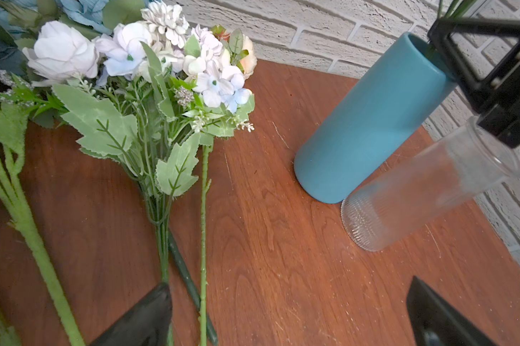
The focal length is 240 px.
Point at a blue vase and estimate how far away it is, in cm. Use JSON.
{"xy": [404, 86], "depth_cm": 23.0}
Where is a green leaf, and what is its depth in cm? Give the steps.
Location: (122, 8)
Edges: (102, 14), (143, 1)
Size in the image = √((143 - 102)² + (14 - 1)²) = 43 px
Actual size ≈ 4.1 cm
Depth = focal length × actual size / size in the image = 240 × 4.1 / 43 = 22.9 cm
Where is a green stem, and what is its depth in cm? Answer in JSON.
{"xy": [208, 149], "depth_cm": 29.3}
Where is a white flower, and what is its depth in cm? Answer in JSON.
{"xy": [63, 55], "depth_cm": 17.6}
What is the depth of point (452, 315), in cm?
7.2
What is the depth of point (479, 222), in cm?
54.0
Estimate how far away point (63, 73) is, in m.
0.179
